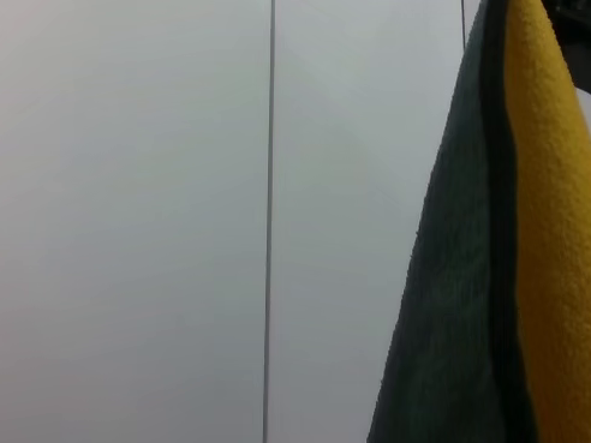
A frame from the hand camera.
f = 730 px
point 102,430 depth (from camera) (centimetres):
51.1
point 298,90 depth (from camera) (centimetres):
68.5
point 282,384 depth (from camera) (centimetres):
62.9
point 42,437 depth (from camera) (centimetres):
48.3
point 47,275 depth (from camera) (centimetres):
49.4
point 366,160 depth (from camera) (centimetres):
74.4
